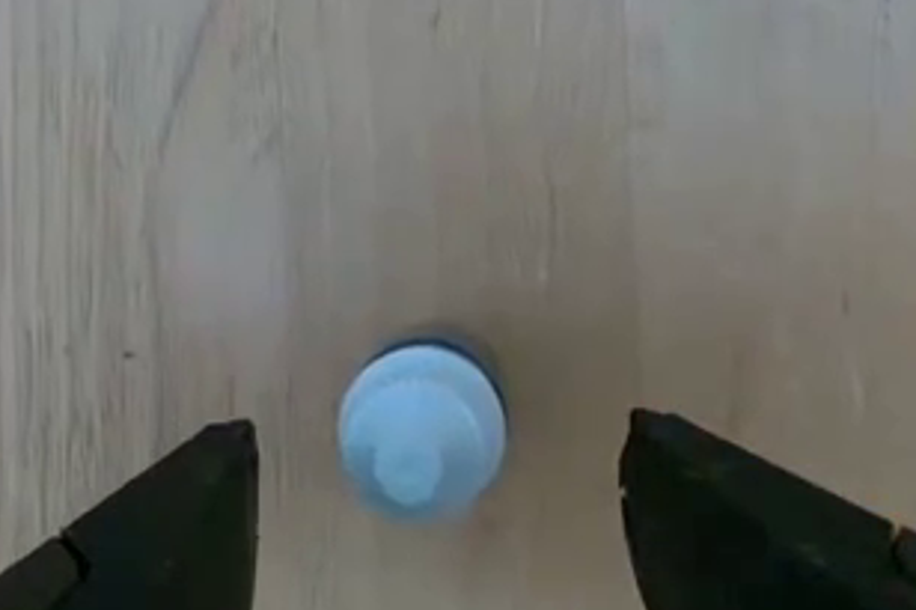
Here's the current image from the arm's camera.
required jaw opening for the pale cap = 0.7 inches.
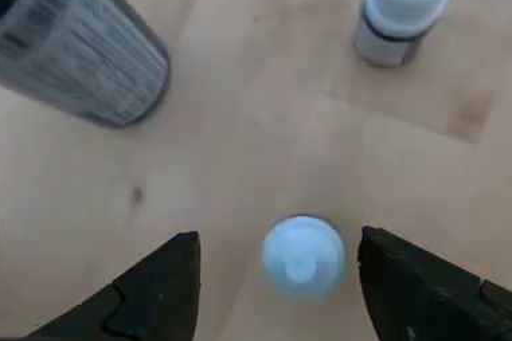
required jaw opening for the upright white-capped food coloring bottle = 0.7 inches.
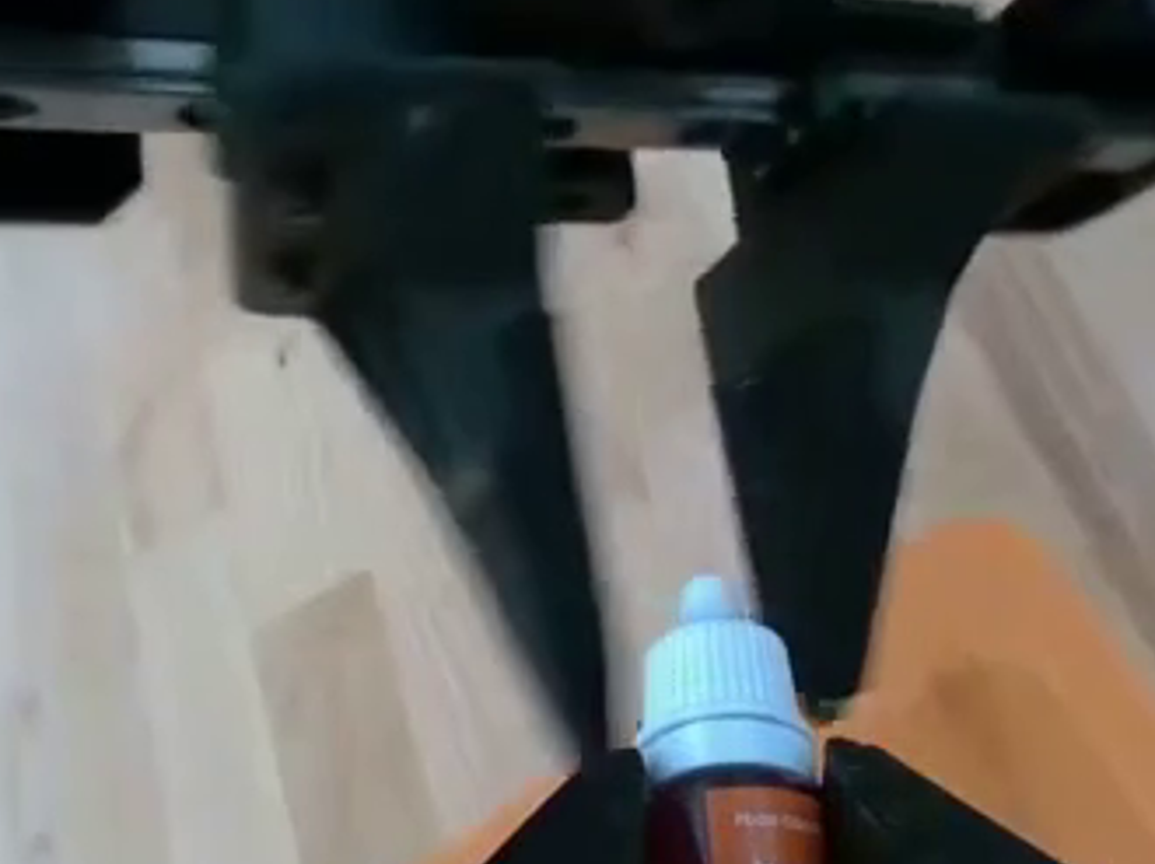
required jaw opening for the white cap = 0.5 inches.
